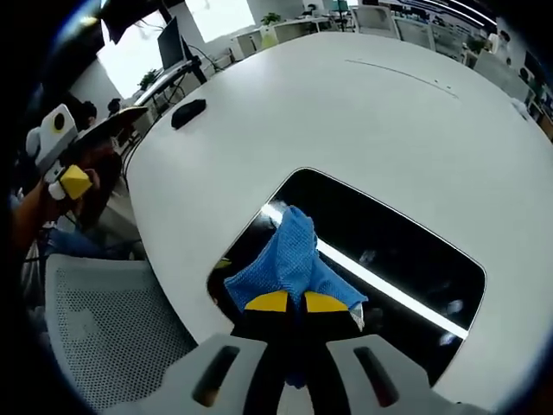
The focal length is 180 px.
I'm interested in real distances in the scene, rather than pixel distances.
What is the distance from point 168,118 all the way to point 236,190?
0.50 m

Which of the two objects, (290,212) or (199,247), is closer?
(290,212)

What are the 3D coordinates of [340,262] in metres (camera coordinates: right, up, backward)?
(0.043, -0.041, -0.133)

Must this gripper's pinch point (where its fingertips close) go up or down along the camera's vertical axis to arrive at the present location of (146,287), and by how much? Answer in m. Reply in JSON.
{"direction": "down", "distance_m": 0.044}

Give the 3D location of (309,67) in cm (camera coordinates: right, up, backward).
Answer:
(6.1, 35.4, -34.6)

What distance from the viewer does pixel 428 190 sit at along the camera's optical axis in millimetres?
141

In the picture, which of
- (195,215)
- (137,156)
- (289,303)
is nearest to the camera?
(289,303)

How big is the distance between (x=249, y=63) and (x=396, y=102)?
565mm

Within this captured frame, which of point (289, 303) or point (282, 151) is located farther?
point (282, 151)

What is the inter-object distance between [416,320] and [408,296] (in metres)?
0.02

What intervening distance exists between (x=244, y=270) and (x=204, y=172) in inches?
6.79

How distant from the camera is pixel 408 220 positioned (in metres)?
0.13

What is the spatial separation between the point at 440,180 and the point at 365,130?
0.11 meters

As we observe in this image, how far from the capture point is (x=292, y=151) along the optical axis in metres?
0.21

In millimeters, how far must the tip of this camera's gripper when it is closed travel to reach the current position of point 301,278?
32

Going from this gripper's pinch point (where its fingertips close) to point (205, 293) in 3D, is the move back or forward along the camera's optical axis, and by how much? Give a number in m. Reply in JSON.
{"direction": "forward", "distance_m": 0.023}

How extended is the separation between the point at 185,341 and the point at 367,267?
0.680 feet

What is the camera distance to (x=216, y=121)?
0.987 ft

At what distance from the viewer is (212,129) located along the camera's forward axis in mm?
288

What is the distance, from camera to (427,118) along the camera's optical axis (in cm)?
18.8

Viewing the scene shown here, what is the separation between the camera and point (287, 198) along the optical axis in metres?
0.17

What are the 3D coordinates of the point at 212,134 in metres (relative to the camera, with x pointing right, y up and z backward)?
(-0.125, 0.130, -0.278)

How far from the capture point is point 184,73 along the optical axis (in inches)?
20.00

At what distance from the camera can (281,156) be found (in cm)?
20.6

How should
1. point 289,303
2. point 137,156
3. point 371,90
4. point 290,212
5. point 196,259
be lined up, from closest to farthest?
point 289,303 < point 290,212 < point 196,259 < point 371,90 < point 137,156

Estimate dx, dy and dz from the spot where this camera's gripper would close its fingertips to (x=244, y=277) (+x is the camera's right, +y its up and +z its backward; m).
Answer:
(-0.038, 0.010, 0.014)
